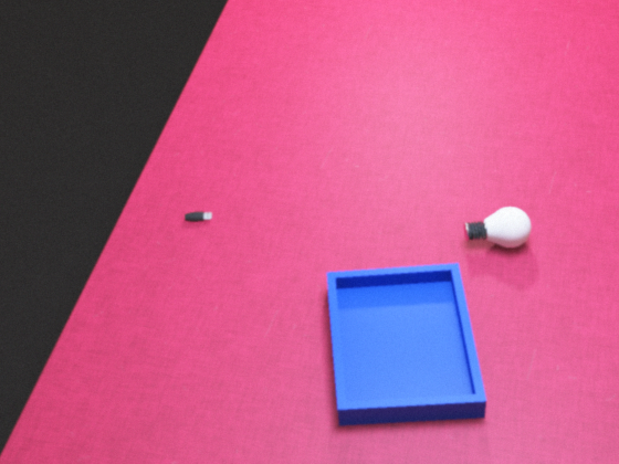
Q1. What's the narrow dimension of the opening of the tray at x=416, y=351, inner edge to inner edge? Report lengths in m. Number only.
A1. 0.095

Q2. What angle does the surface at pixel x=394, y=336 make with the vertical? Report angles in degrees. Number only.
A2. 90

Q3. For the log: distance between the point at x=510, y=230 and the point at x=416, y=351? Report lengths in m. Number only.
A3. 0.140

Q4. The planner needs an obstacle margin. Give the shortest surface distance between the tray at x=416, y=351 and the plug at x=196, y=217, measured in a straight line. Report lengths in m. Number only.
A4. 0.137

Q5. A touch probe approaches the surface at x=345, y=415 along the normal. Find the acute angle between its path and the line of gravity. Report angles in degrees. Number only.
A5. 90

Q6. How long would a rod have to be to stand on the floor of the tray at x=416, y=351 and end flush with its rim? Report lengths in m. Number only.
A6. 0.015

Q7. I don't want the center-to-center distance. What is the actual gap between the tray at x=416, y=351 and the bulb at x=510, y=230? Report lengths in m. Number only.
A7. 0.033

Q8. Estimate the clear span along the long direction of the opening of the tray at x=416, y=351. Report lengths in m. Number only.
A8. 0.124

